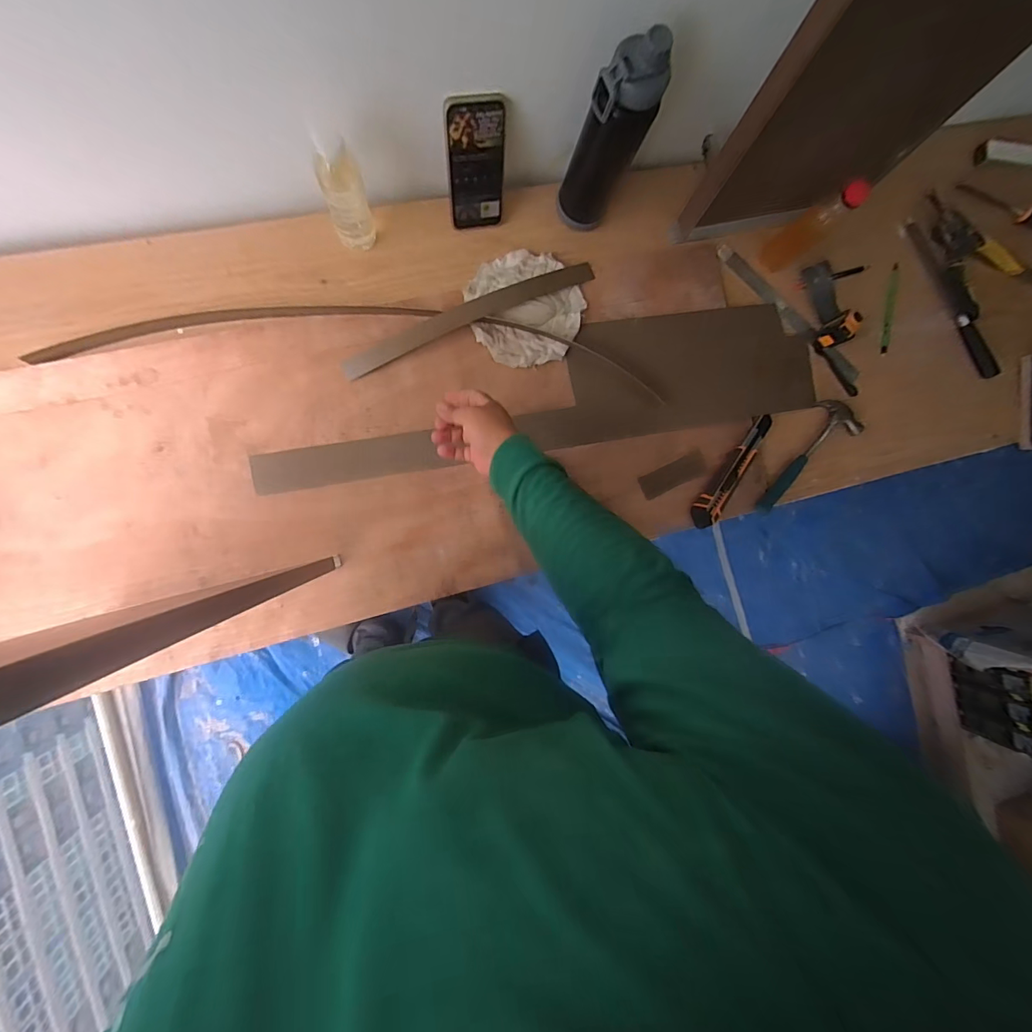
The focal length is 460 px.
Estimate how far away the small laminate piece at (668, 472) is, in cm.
75.9
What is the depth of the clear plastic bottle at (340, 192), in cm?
61.4
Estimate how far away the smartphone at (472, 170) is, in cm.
64.8
